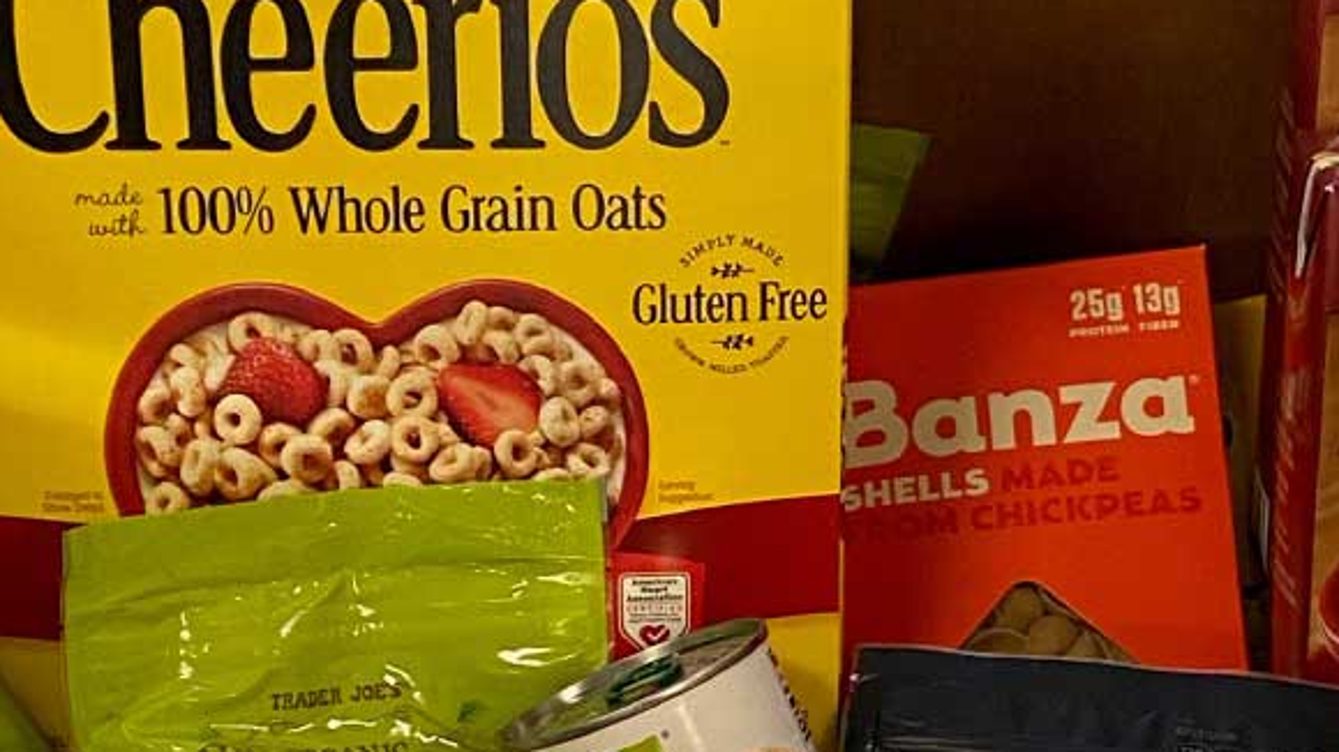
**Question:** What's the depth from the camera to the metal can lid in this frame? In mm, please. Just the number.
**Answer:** 986

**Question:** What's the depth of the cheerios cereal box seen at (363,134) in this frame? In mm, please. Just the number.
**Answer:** 1041

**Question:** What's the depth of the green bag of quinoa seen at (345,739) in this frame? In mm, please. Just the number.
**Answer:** 1038

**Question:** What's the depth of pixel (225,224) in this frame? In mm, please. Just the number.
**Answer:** 1050

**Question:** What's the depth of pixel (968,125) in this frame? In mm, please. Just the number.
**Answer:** 1202

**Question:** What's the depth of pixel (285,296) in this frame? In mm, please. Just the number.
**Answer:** 1057

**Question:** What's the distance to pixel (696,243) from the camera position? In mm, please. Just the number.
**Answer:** 1058

